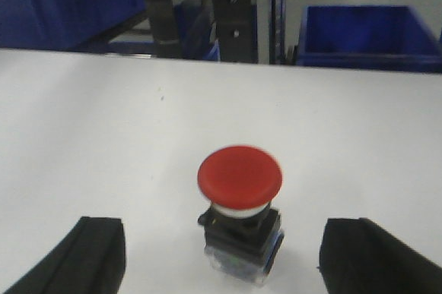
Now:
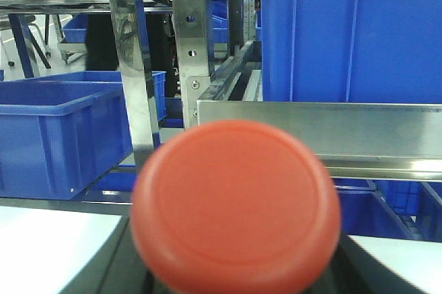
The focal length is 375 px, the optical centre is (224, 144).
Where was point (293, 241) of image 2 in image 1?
moved
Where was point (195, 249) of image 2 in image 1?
moved
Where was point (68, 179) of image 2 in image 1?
[63, 26]
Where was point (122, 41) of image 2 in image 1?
out of view
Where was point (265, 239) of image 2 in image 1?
moved
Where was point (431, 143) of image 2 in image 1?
out of view
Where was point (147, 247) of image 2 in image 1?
moved
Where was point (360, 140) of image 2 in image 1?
out of view
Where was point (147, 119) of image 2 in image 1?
out of view
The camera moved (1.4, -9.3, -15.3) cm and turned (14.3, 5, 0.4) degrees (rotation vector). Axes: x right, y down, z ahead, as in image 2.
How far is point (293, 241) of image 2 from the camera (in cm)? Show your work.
Same point in image 1: it moved, so can't triangulate
Depth ≈ 7.2 cm
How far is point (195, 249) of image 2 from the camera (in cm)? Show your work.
Same point in image 1: it moved, so can't triangulate
Depth ≈ 7.1 cm
